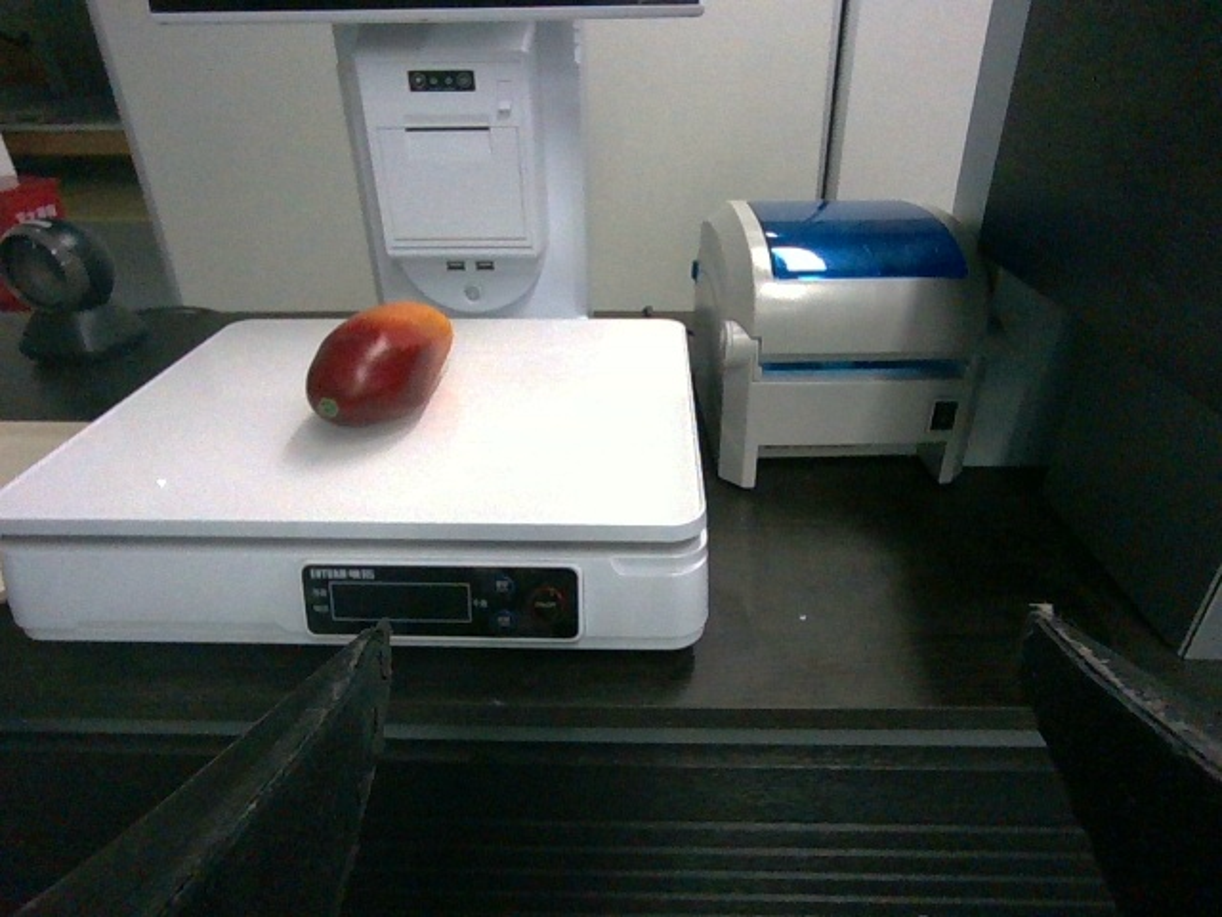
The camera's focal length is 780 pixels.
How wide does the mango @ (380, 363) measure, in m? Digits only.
0.072

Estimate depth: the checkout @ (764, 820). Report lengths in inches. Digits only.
15.9

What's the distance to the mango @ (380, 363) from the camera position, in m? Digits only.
0.406

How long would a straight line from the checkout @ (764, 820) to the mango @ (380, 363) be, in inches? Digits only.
12.3

